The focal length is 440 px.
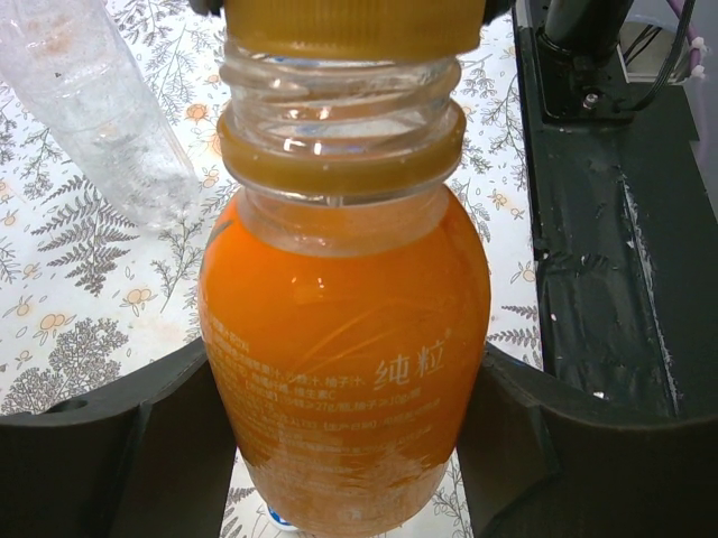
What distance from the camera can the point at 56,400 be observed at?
0.270 meters

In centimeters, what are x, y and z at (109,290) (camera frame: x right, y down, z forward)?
(-16.9, 1.2, 30.6)

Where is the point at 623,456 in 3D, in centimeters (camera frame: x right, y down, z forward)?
(3.3, 2.2, 5.3)

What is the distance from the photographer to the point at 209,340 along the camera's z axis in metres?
0.083

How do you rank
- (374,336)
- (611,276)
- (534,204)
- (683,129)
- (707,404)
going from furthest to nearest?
1. (683,129)
2. (534,204)
3. (611,276)
4. (707,404)
5. (374,336)

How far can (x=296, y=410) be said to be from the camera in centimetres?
7.7

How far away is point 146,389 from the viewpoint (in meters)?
0.081

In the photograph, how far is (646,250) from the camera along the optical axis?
291 mm

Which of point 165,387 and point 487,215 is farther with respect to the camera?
point 487,215

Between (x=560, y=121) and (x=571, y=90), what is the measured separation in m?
0.035

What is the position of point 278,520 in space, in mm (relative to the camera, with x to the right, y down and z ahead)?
(-38, 131, 230)

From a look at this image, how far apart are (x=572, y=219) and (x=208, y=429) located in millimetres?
294

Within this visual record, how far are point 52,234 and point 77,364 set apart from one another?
116 millimetres

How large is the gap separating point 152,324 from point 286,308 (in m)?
0.255

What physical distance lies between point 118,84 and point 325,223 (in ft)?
0.767

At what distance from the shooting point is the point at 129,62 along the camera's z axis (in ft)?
0.804

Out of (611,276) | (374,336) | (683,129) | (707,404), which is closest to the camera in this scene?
(374,336)

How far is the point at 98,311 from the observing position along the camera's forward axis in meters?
0.299

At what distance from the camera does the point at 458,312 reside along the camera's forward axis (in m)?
0.077

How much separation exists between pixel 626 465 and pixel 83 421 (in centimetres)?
7.0

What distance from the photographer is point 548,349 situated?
0.268 meters

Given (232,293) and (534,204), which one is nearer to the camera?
(232,293)

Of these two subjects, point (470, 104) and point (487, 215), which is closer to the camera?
point (487, 215)
